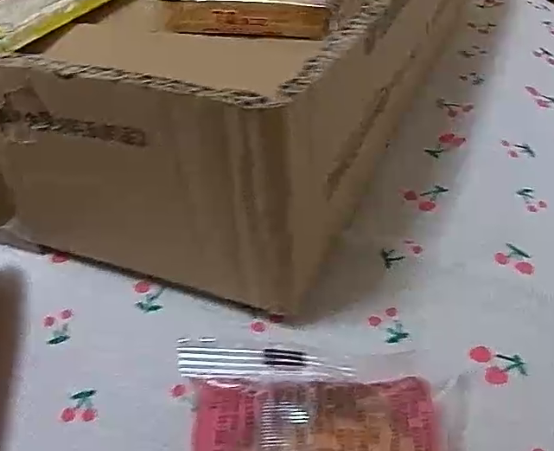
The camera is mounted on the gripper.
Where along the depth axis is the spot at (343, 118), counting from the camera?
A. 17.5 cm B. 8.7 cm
A. 17.5 cm
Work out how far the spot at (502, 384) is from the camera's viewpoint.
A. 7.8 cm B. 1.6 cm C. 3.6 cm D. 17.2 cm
D. 17.2 cm
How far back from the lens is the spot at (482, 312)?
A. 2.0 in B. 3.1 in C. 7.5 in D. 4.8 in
C. 7.5 in
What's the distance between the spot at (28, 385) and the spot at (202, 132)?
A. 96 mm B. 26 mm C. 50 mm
A. 96 mm
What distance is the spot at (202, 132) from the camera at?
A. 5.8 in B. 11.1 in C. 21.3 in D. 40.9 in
A. 5.8 in
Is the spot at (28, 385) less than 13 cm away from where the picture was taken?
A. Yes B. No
B. No
